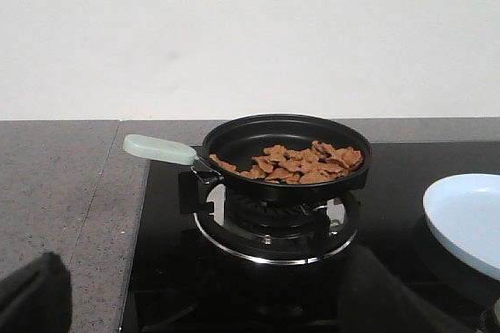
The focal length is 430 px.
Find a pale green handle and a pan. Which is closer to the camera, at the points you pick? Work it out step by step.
Pale green handle: at (149, 147), depth ~ 36.3 cm
Pan: at (241, 139), depth ~ 48.6 cm
Comparison: 36.3 < 48.6
Closer to the camera: pale green handle
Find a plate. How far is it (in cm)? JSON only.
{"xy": [461, 203], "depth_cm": 48.7}
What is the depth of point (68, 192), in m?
0.521
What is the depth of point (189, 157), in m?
0.380
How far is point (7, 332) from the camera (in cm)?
7.6
